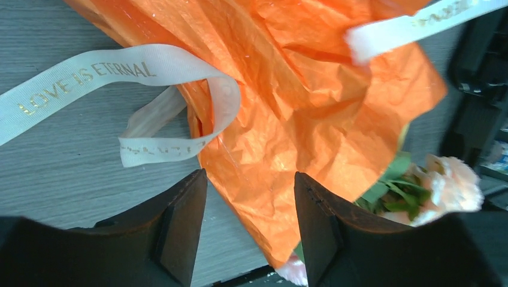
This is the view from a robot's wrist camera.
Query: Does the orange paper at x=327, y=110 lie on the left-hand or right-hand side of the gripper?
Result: right
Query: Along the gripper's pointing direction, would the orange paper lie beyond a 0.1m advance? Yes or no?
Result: no
